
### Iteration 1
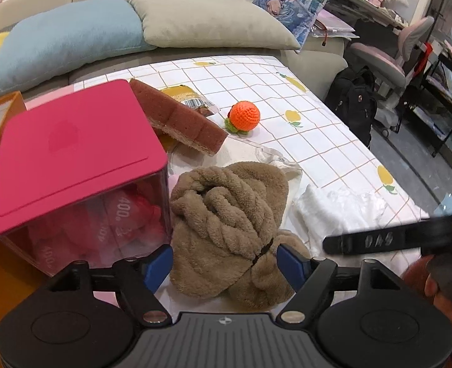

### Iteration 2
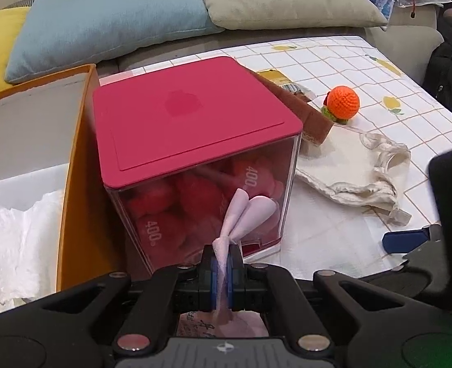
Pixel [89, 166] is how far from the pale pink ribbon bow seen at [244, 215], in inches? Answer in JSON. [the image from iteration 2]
{"answer_in": 4.2}
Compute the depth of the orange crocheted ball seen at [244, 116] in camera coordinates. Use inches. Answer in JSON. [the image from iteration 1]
{"answer_in": 12.1}
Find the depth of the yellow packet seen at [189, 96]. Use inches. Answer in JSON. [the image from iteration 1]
{"answer_in": 11.6}
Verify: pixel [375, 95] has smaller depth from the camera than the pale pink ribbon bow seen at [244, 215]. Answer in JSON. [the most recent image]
{"answer": false}
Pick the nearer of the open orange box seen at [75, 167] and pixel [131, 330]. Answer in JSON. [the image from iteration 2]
{"answer": "pixel [131, 330]"}
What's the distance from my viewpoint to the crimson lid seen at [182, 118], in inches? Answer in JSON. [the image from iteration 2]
{"answer_in": 7.3}
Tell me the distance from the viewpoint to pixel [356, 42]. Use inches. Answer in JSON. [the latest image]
{"answer_in": 23.3}
